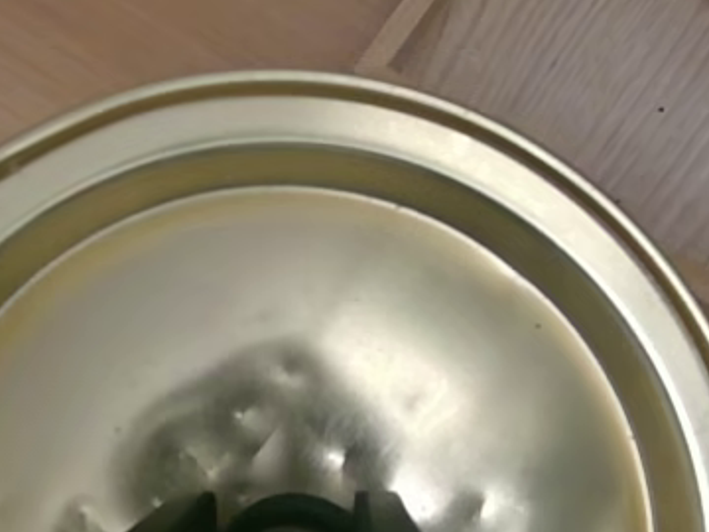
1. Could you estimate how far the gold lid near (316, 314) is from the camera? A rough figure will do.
14 centimetres
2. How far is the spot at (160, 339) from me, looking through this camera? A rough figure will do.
14 centimetres
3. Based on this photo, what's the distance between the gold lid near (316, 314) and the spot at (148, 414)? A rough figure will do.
4 centimetres
